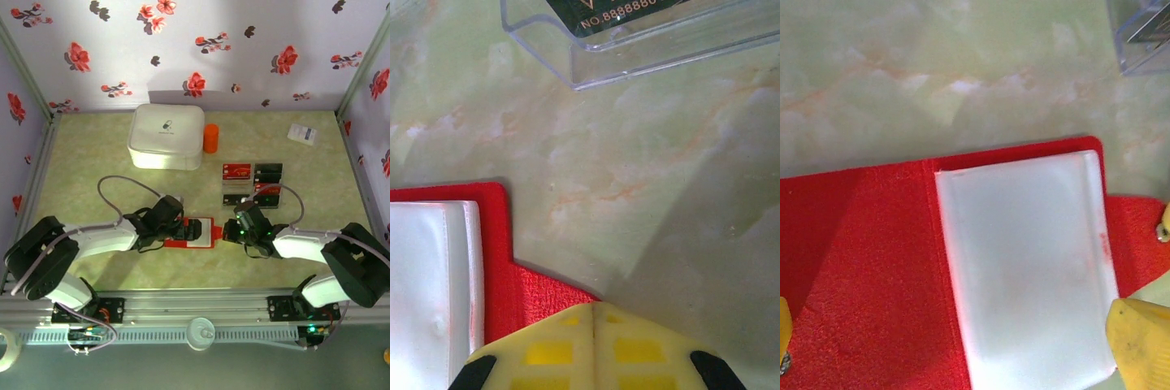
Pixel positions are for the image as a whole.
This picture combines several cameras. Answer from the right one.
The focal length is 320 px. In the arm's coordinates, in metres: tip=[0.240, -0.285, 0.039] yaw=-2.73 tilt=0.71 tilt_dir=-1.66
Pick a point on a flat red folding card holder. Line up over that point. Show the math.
Flat red folding card holder: at (846, 260)
Spot straight below the gripper: (924, 282)
Offset right in the image ≈ -0.028 m
Offset up in the image ≈ 0.009 m
Image right, in the arm's axes = (cos(yaw), sin(yaw)) = (cos(-2.73), sin(-2.73)) = (-0.916, -0.400)
Image up, in the arm's axes = (-sin(yaw), cos(yaw)) = (0.400, -0.916)
Move = offset right * image right + offset up * image up = -0.028 * (-0.916, -0.400) + 0.009 * (0.400, -0.916) = (0.029, 0.003) m
New position = tip + move = (0.240, -0.285) + (0.029, 0.003) = (0.269, -0.282) m
Length of the move = sqrt(0.029^2 + 0.003^2) = 0.029 m
Already lined up (within 0.02 m)? 0.029 >= 0.02, so no
